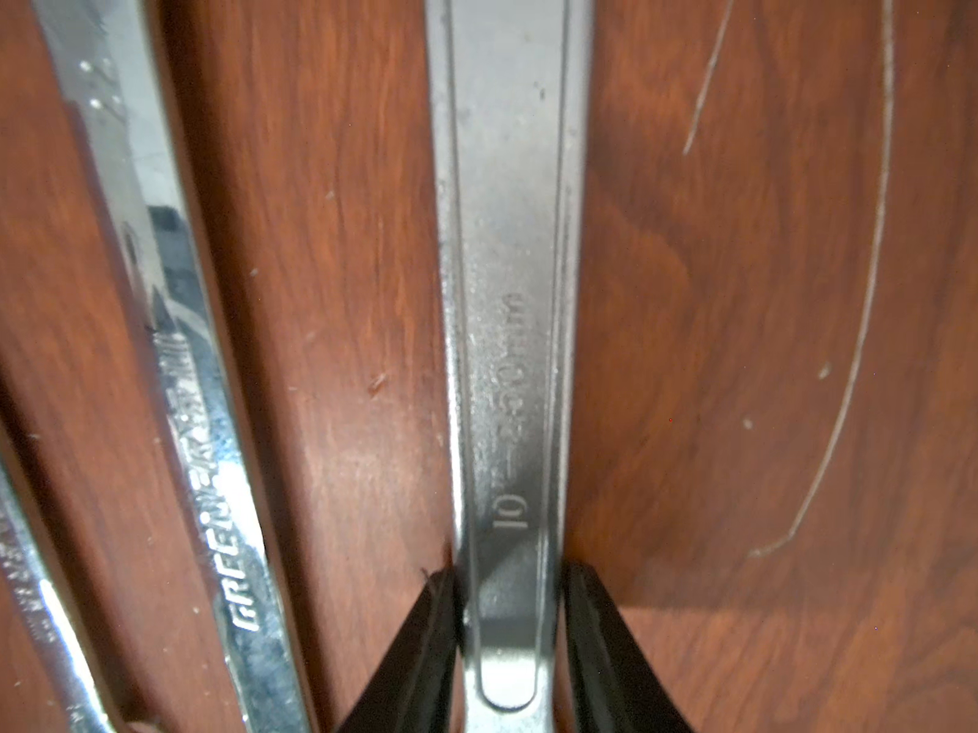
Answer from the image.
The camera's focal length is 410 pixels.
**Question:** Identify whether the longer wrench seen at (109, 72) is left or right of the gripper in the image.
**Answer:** Left.

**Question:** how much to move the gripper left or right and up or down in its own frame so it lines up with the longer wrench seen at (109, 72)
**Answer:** It's 6.6 cm left and 9.7 cm up in the gripper's frame.

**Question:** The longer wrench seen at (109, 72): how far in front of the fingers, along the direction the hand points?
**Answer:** 1.4 cm or so.

